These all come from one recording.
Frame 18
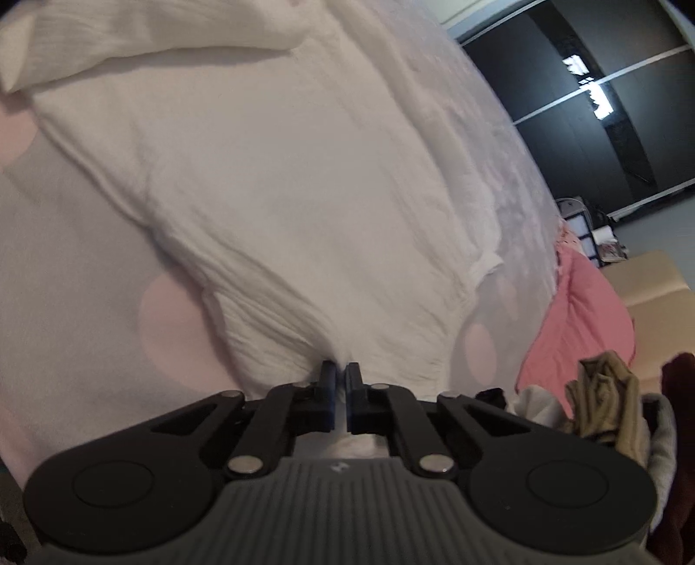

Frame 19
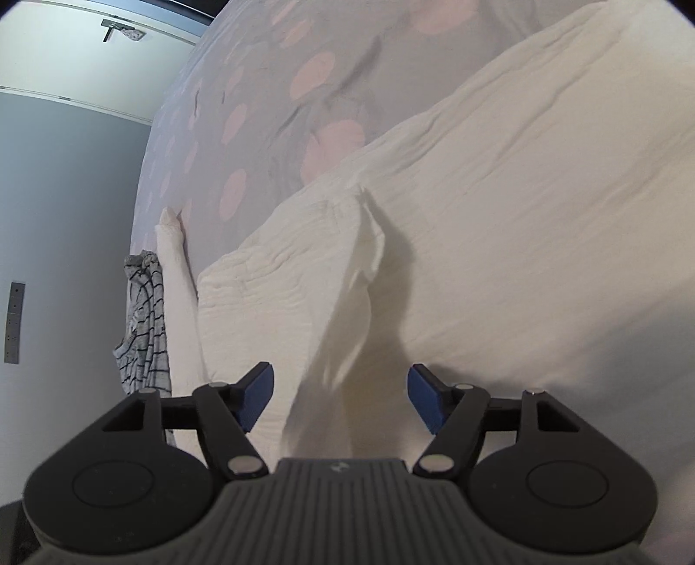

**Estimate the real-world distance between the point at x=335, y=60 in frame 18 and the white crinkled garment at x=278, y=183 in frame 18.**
22.8 cm

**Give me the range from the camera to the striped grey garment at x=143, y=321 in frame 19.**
46.5 cm

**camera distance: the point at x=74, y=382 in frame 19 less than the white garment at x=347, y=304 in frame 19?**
No

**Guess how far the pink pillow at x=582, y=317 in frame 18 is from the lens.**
59.8 cm

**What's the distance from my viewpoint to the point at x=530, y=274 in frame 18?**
55.9 cm

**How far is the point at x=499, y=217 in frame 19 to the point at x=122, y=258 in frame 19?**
199.7 cm

